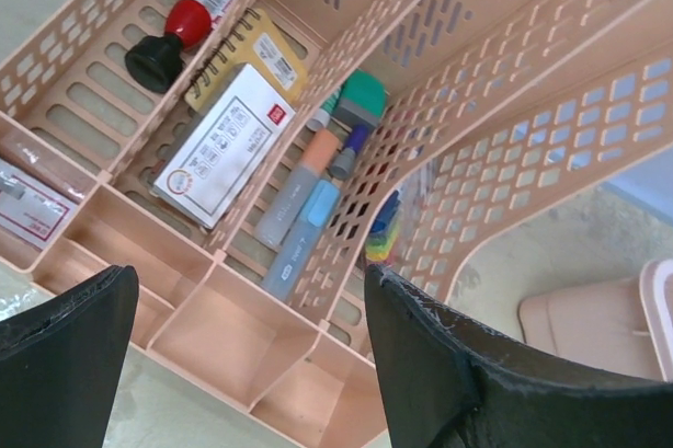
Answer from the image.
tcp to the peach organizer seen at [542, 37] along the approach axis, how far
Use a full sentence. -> The fingertips would come level with the peach organizer after a forward move of 6.9 inches.
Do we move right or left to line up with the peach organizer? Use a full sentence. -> To bring the tool in line with the peach organizer, nudge it right.
